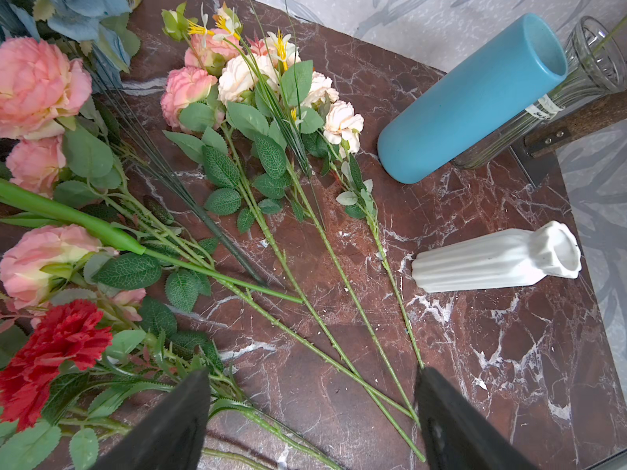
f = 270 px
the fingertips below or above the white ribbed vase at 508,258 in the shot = below
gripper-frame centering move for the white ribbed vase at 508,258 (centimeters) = 20.6 right and 6.1 down
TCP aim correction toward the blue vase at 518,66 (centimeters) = 19.8 right and 10.6 up
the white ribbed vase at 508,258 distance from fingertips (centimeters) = 27.6
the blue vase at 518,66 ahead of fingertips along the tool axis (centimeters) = 23.2
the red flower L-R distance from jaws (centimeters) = 15.8 left
